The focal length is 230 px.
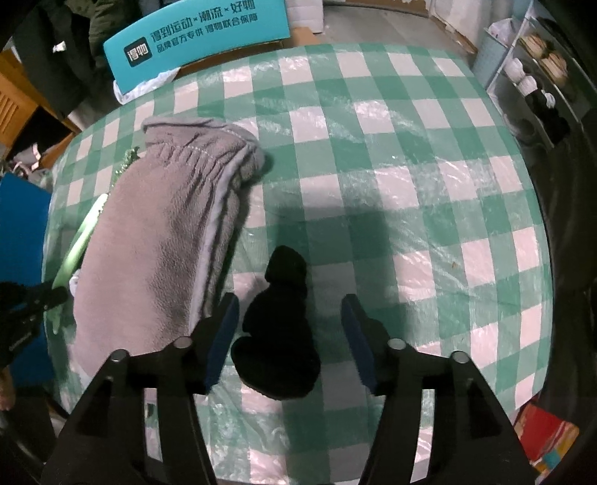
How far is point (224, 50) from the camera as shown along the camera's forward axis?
288 mm

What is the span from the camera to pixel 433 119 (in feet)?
0.526

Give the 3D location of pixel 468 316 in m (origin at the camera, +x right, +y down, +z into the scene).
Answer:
(0.137, 0.058, 0.129)

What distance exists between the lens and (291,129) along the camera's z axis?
182 millimetres

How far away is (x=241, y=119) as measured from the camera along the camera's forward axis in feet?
0.618

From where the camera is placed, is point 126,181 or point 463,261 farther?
point 463,261

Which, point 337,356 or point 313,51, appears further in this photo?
point 313,51

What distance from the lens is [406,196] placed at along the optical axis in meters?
0.159

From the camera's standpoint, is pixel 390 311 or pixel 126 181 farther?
pixel 390 311

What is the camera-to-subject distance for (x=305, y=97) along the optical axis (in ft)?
0.599

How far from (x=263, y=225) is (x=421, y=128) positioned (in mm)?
162

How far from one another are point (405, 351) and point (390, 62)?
0.259 meters

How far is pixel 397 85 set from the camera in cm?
17.0

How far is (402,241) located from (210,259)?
134mm

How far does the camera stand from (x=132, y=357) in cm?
6.5

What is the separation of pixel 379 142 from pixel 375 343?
158 millimetres

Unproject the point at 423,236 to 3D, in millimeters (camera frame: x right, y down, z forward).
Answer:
(100, -3, 151)

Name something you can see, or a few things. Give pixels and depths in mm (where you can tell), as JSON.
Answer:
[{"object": "fleece garment", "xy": [156, 243], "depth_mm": 109}, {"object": "teal sign", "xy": [194, 33]}, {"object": "checked tablecloth", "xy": [410, 186], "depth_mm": 159}]
